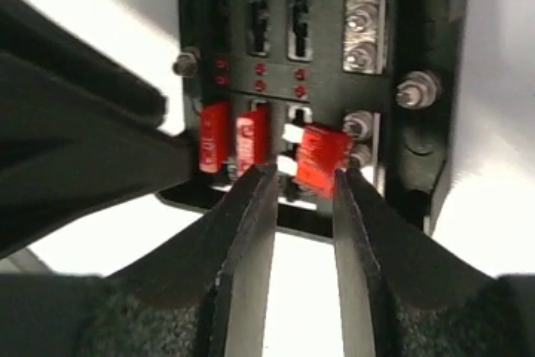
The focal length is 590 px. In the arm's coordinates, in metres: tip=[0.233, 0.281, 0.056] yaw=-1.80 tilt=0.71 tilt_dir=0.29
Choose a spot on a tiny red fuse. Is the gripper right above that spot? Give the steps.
Tiny red fuse: at (326, 149)
Where the gripper would land: (313, 161)
Gap right in the picture ≈ 0.003 m
Gap up in the picture ≈ 0.003 m
Picture right, in the arm's axes = (cos(yaw), sin(yaw)) = (cos(-1.80), sin(-1.80)) = (-0.227, -0.974)
Picture up, in the arm's axes = (-sin(yaw), cos(yaw)) = (0.974, -0.227)
Move = gap right × picture right + gap up × picture up = 0.003 × (-0.227, -0.974) + 0.003 × (0.974, -0.227) = (0.002, -0.004) m
New position = tip + move = (0.233, 0.281) + (0.002, -0.004) = (0.235, 0.277) m
Length of the move = √(0.002² + (-0.004)²) = 0.004 m
Lined up (within 0.02 m)? 0.004 < 0.02, so yes
